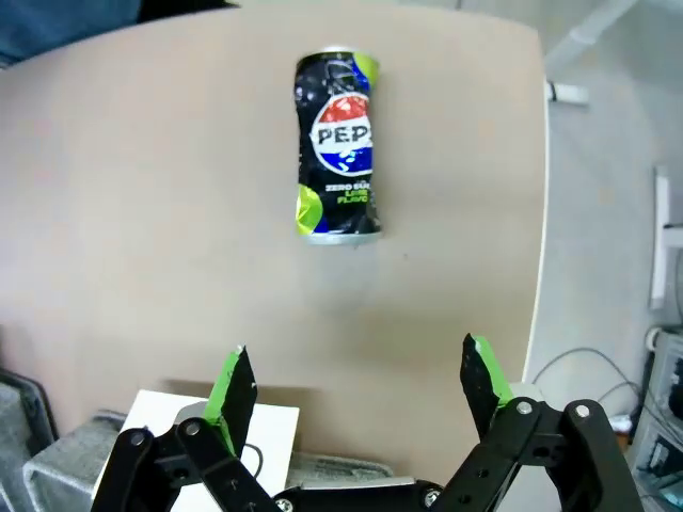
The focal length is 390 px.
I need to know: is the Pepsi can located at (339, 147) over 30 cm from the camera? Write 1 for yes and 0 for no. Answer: 0
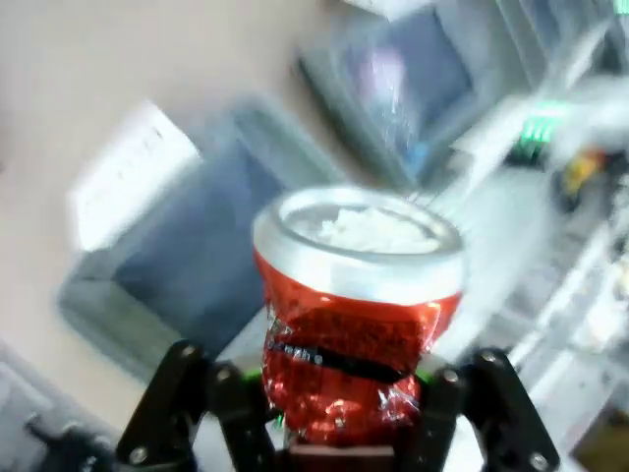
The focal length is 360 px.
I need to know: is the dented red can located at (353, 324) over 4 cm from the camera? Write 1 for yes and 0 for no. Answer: 1
